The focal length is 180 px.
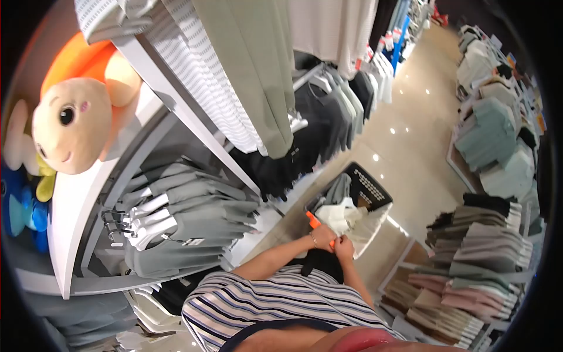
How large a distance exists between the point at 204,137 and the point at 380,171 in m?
5.715

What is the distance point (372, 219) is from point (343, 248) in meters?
0.539

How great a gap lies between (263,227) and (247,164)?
0.770 metres

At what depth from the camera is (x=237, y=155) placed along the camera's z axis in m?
0.805

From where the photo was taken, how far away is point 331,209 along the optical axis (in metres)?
1.014

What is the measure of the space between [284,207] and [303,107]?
0.822 metres

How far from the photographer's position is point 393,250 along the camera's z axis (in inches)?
48.32

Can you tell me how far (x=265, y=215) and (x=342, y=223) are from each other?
64.6 centimetres

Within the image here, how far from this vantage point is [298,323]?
0.175m

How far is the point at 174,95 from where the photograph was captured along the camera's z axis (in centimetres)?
21.5

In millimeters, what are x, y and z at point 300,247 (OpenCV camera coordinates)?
(74, 227, 545)

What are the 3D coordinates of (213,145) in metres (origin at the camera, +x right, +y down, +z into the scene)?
(-0.135, -0.066, 0.363)

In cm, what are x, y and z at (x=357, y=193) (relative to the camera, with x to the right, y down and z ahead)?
(54.4, 11.6, 114.6)

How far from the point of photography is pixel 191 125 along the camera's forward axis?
0.281 m

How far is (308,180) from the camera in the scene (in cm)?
148.4

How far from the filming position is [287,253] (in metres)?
0.486

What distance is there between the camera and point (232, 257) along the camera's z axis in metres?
1.355

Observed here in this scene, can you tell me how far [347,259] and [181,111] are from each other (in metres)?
0.612
